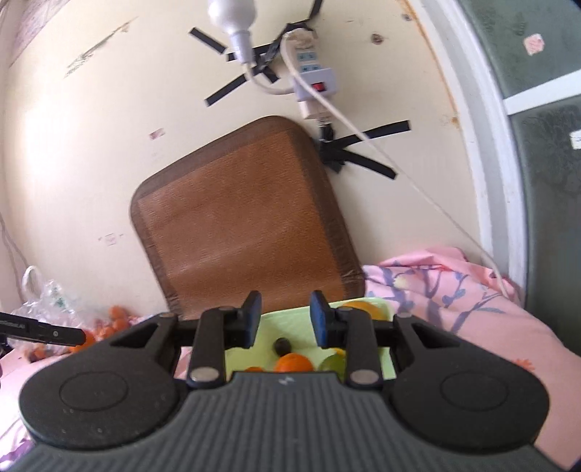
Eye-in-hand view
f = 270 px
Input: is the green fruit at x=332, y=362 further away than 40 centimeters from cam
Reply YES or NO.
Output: NO
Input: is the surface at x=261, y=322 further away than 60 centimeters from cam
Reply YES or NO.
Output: NO
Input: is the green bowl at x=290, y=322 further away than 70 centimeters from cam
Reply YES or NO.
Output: NO
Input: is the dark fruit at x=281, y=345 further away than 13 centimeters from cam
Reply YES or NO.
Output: YES
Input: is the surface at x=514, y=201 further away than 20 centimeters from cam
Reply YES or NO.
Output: YES
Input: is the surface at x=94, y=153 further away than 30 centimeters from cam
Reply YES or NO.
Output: YES
